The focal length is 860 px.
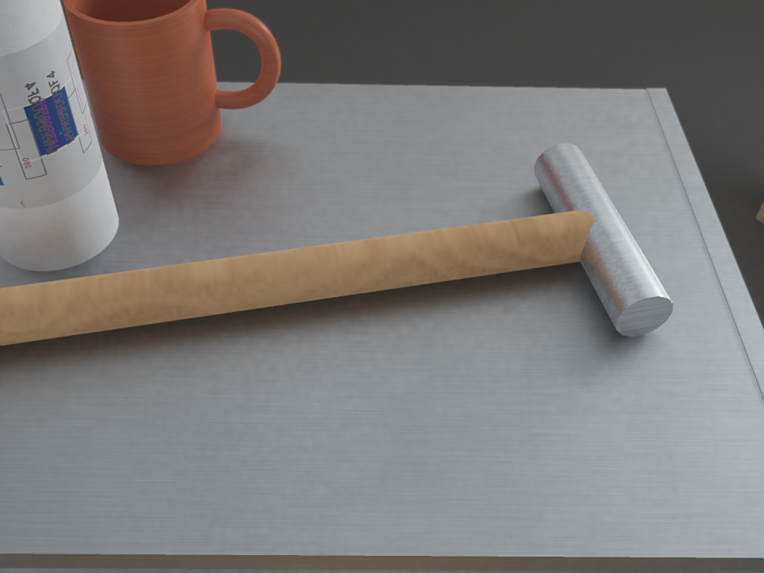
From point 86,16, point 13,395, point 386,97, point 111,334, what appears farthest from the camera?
point 386,97

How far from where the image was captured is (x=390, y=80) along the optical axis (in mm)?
2452

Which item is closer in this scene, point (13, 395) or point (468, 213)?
point (13, 395)

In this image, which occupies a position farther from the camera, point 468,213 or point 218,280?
point 468,213

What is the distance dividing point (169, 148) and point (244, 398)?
0.543 feet

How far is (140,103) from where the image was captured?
43.7 centimetres

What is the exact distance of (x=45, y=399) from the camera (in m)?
0.360

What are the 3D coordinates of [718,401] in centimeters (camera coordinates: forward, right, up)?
(36.7, 14.5, -4.9)

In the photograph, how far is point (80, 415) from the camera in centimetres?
35.4

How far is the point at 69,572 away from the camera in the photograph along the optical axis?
1.785ft

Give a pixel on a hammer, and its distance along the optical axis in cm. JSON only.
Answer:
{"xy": [366, 268], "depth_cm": 38.7}

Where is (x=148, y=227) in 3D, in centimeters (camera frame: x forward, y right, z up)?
(43.3, -11.8, 3.0)

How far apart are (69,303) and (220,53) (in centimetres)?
229.9

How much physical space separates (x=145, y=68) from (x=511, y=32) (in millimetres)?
2383

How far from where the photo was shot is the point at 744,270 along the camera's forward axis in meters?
1.961

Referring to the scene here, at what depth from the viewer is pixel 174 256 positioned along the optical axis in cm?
41.9

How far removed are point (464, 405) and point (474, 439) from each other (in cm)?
1.7

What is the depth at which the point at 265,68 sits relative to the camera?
0.455 metres
